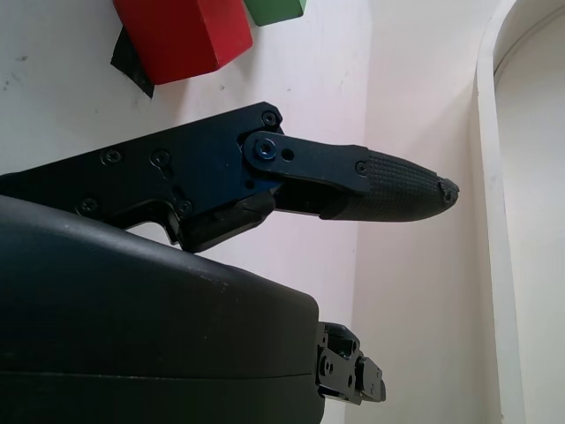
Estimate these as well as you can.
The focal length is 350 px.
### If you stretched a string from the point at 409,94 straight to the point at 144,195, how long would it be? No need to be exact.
Roughly 28 inches in a straight line.

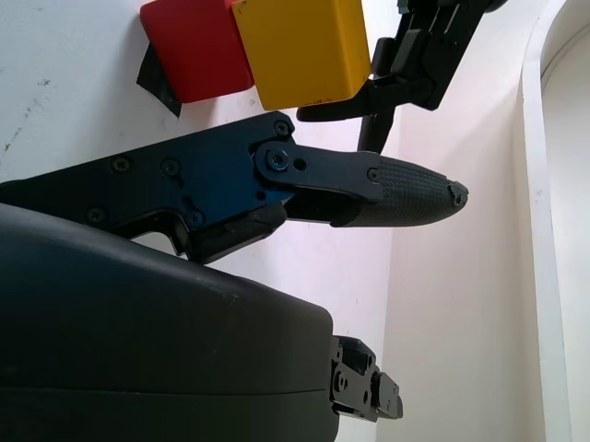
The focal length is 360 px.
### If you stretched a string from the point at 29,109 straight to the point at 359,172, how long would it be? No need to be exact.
Roughly 4 inches in a straight line.

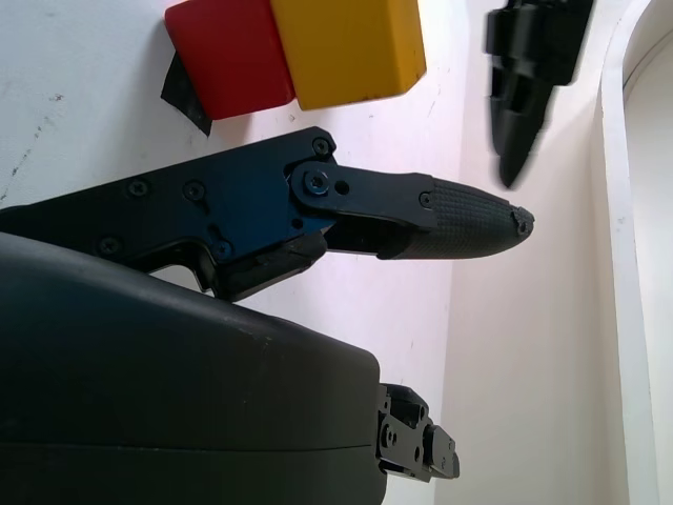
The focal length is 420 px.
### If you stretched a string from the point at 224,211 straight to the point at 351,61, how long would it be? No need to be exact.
Roughly 4 inches in a straight line.

